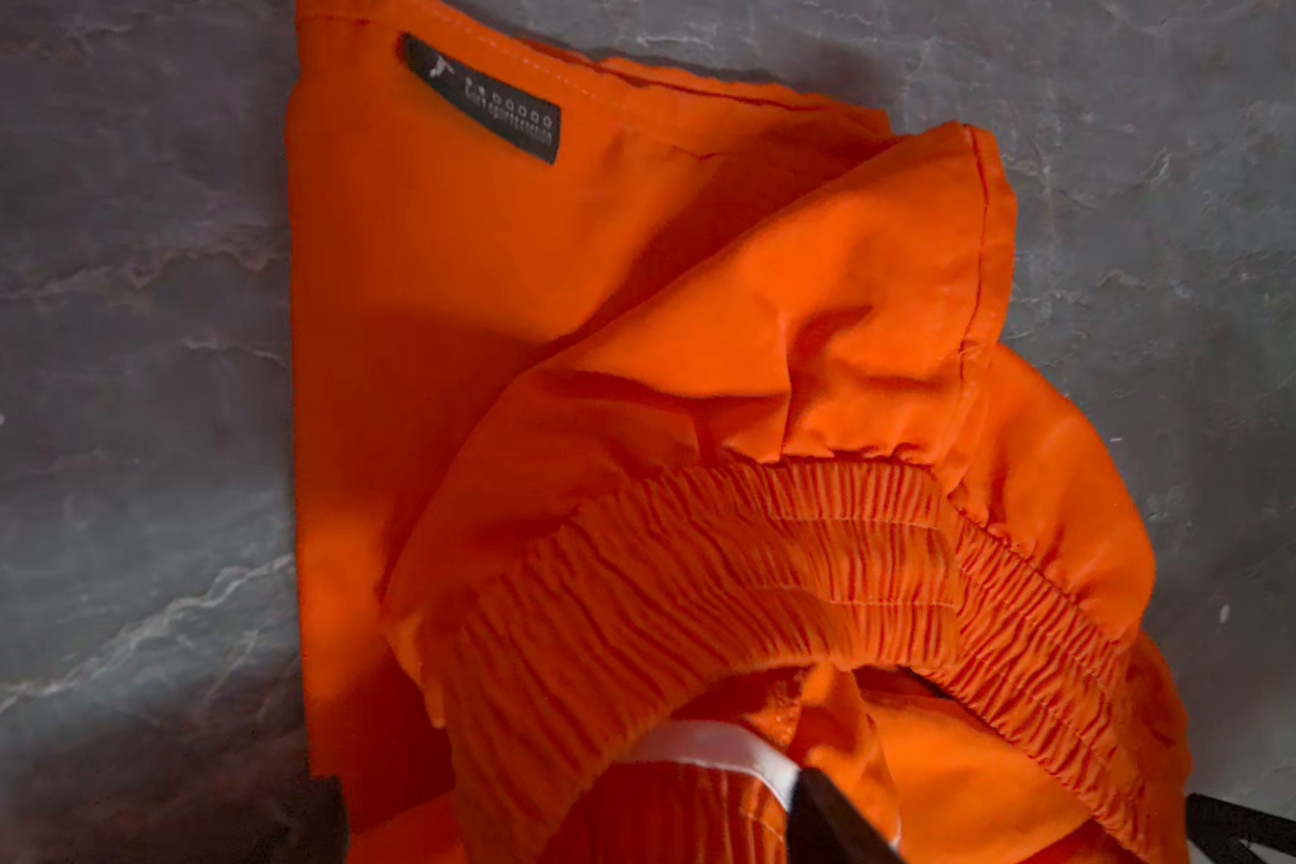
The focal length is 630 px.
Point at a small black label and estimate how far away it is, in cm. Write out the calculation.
Position in the image: (526, 118)
Endpoints: (408, 62), (559, 137)
Span in pixels = √((559 − 408)² + (137 − 62)²) = 169 px
Actual span ≈ 3.9 cm
Distance = focal length × actual span / span in pixels = 630 × 3.9 / 169 = 14.5 cm
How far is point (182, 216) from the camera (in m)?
0.14
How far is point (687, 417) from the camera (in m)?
0.15
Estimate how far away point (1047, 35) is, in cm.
23.0
